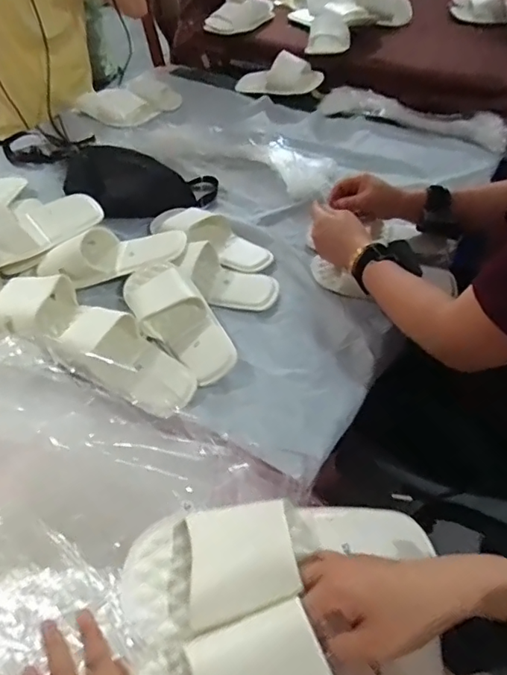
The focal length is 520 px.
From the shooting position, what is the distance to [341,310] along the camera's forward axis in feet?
2.46

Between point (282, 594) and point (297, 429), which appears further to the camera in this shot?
point (297, 429)

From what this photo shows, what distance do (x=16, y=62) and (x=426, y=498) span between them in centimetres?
122.2

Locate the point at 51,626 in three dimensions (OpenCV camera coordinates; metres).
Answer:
(-0.140, 0.200, 0.361)

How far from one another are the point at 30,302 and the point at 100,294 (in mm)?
103

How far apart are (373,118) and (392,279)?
55.4 centimetres

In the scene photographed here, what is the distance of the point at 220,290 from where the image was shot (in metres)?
0.79

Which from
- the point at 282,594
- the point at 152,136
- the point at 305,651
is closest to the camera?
the point at 305,651

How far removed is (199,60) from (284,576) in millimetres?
1268

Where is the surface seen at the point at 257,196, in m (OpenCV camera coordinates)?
(0.008, -0.263, 0.972)

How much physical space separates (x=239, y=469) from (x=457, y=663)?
0.744 feet

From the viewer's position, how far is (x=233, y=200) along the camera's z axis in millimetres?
957

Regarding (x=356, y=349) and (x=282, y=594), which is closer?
(x=282, y=594)

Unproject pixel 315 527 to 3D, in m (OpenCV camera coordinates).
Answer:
(0.056, 0.172, 0.470)

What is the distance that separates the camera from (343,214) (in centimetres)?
76.2

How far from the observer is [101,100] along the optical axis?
1.18 metres

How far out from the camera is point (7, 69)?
1.16 metres

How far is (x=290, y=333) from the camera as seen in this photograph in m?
0.73

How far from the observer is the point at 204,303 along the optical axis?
2.431 feet

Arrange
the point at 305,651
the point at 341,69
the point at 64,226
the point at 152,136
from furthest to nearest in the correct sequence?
the point at 341,69 > the point at 152,136 > the point at 64,226 > the point at 305,651

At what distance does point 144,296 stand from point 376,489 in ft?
1.50

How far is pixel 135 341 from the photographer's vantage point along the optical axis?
713 millimetres

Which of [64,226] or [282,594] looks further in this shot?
[64,226]
